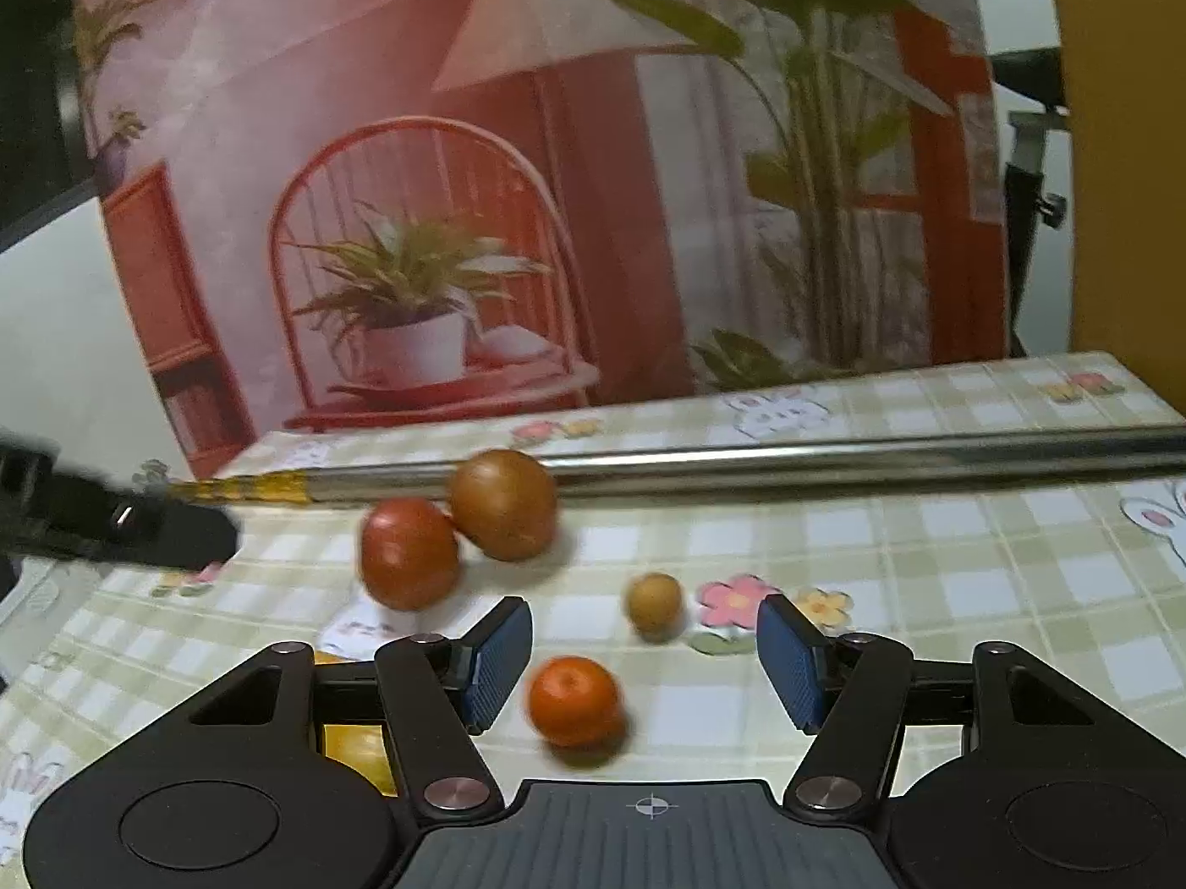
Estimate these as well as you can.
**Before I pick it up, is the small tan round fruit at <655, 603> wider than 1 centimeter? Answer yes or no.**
Yes.

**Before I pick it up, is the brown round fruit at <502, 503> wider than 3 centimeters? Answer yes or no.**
Yes.

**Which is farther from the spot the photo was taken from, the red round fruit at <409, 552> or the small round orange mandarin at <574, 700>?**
I'd go with the red round fruit.

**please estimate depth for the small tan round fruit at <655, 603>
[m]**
I'd say 0.284 meters.

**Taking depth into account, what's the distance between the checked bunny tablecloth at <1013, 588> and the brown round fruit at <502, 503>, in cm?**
The distance is about 26.5 centimeters.

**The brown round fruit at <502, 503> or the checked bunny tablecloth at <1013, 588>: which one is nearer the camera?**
That would be the checked bunny tablecloth.

